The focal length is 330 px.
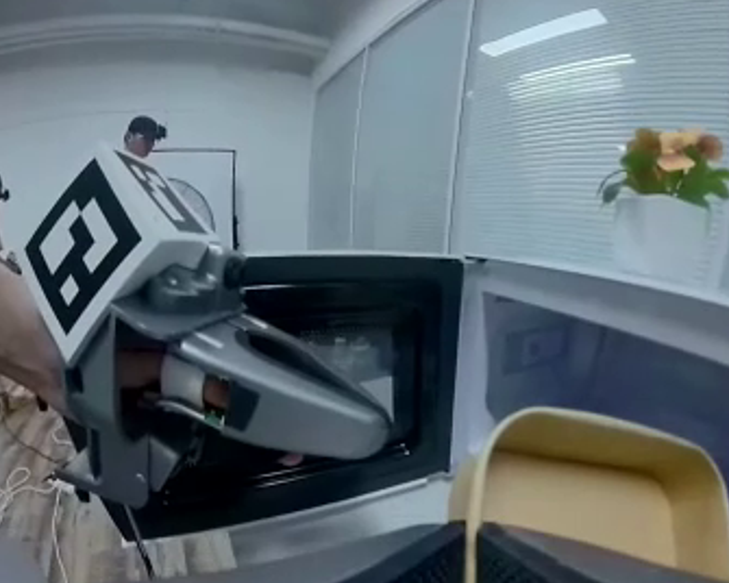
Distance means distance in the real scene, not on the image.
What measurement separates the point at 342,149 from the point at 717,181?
2.605 m

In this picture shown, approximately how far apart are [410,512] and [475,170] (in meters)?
1.318

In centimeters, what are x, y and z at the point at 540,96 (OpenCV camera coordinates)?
(56.1, -72.5, 100.0)

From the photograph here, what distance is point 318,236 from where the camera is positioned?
299.7 cm

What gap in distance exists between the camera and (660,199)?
0.187 metres

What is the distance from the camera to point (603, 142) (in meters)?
0.794

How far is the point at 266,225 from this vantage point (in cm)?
310.8

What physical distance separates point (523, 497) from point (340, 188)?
102.55 inches

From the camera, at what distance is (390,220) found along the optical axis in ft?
6.312

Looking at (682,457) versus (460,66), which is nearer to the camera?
(682,457)

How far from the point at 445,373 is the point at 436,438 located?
0.075m

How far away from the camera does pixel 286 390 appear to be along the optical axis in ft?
0.456

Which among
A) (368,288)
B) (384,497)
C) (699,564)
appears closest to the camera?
(699,564)

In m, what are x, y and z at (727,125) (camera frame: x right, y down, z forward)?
(0.820, -0.486, 0.465)

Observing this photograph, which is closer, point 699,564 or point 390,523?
point 699,564

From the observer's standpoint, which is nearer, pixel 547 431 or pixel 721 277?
pixel 547 431

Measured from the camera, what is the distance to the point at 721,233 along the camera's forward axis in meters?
0.494

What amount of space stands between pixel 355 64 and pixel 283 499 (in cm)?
282.4

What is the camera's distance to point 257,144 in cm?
301.5

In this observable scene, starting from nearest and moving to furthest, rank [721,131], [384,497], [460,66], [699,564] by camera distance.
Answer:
1. [699,564]
2. [384,497]
3. [721,131]
4. [460,66]

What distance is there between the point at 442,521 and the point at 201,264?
11.71 inches

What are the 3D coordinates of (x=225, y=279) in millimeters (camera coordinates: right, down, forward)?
(-74, -8, 182)

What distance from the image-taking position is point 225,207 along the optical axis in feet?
9.437
